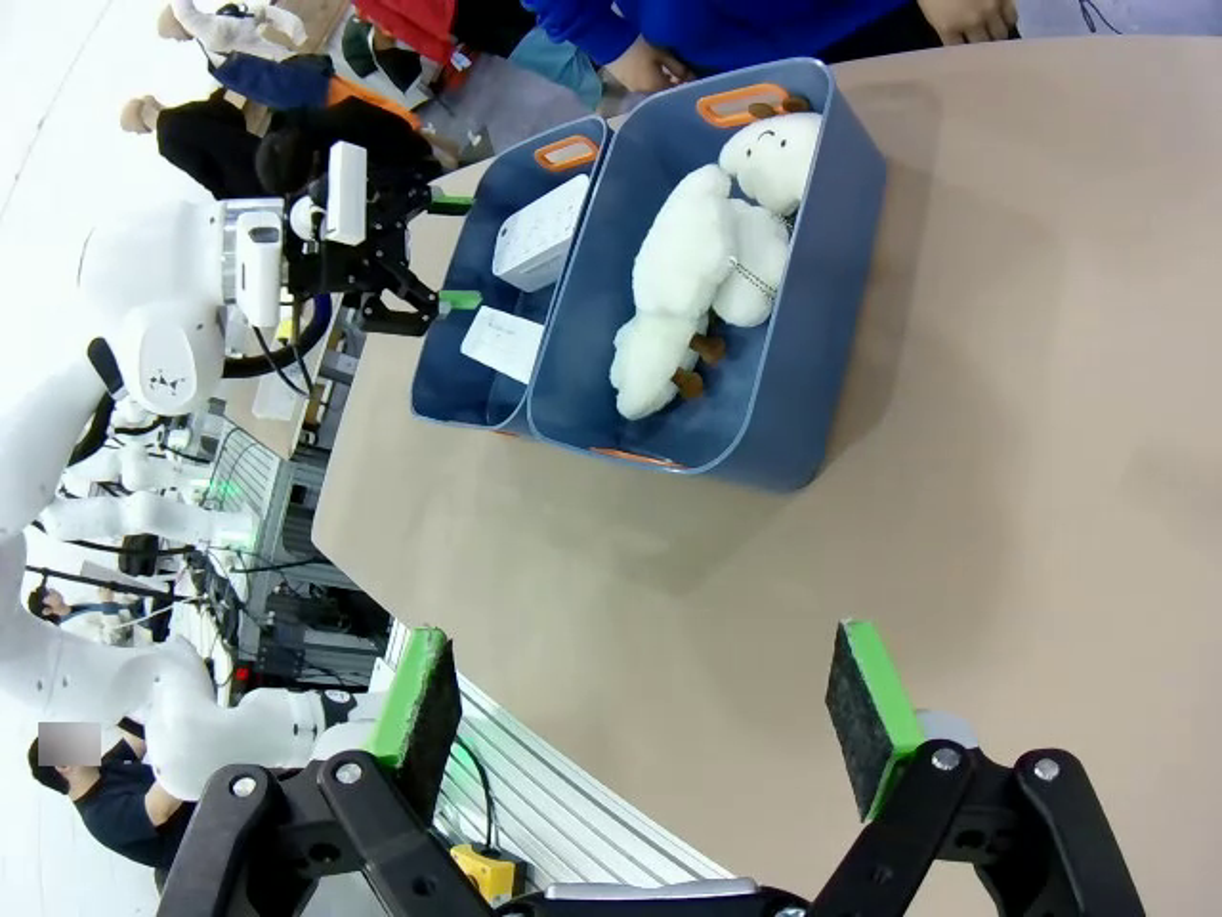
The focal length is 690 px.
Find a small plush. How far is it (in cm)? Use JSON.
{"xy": [659, 348], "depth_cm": 46.9}
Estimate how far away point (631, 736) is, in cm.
47.6
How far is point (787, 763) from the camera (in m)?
0.384
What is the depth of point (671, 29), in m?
0.629
